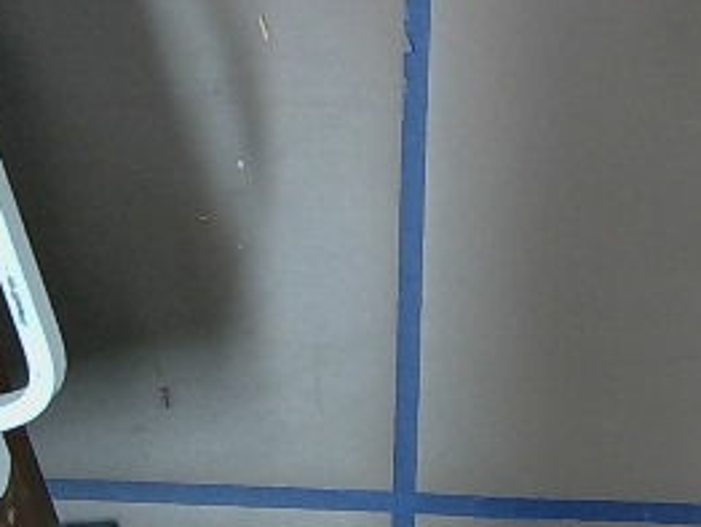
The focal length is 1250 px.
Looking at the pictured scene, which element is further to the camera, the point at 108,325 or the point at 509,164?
the point at 108,325

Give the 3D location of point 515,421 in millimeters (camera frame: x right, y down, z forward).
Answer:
(68, 65, 514)

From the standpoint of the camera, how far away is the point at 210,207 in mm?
502

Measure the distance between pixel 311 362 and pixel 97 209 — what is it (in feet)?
0.35

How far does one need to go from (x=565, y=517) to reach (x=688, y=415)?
0.222 ft

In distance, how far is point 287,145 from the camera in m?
0.49

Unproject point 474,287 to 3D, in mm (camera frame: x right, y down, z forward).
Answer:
(50, 10, 500)

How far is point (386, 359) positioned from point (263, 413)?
5.7 cm

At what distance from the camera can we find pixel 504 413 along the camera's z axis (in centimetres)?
51.4

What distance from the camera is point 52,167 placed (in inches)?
19.83

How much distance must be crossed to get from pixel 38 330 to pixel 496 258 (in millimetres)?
203

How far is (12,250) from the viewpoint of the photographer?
348 mm

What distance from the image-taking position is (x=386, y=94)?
0.48 metres

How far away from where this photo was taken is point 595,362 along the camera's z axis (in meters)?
0.50

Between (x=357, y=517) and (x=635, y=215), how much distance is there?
0.17 m

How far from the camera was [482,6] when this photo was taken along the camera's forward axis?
0.47 meters

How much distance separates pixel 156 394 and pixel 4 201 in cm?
19.3

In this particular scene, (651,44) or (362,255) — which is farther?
(362,255)

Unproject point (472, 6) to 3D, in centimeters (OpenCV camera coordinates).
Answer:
(4.6, -9.7, 46.8)

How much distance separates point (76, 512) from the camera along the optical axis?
545 millimetres
